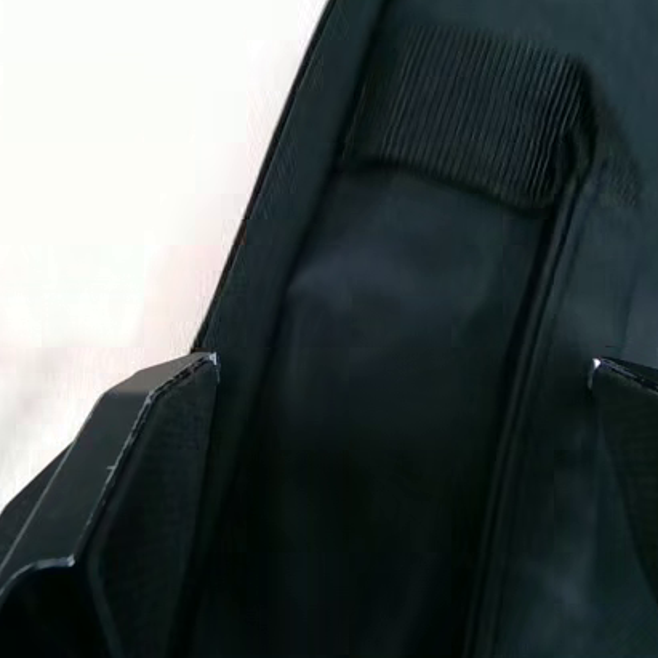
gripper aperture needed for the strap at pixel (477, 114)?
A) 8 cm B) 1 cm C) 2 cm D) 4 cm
D) 4 cm
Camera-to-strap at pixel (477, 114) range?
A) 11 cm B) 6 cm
A) 11 cm
